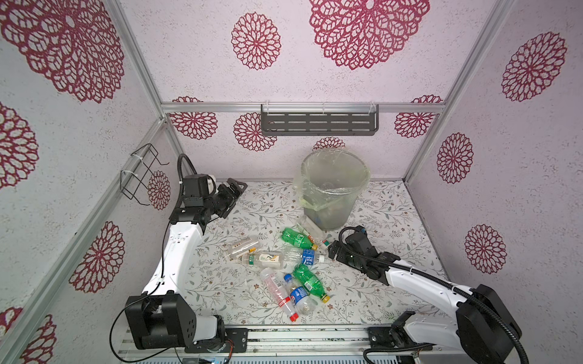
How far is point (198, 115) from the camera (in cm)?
98.8
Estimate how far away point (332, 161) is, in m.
0.98
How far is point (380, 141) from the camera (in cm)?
111.1
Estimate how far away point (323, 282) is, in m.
0.88
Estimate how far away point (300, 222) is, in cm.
103.8
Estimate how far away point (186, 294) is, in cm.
85.7
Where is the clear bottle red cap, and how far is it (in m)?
(274, 282), 0.827 m
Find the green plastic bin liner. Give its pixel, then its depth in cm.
(325, 179), 99.1 cm
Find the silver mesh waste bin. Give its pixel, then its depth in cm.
(332, 183), 101.4 cm
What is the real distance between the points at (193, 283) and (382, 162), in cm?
106.4
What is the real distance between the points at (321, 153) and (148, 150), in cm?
66.9
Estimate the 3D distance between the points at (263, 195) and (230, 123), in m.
0.38
